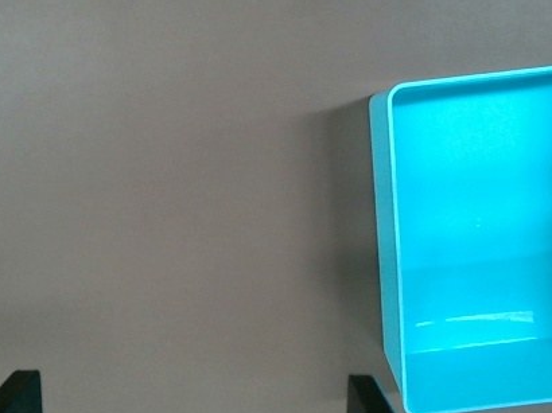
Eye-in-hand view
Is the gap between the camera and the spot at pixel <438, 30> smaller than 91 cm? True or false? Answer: True
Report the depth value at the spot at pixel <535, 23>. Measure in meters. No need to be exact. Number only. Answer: 0.55
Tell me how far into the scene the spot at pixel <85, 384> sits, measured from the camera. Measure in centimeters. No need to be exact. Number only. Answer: 59
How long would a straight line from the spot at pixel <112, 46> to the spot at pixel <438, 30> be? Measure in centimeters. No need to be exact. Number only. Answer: 33
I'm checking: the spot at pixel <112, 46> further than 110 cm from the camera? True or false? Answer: False
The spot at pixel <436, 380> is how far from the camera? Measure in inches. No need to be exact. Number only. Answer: 23
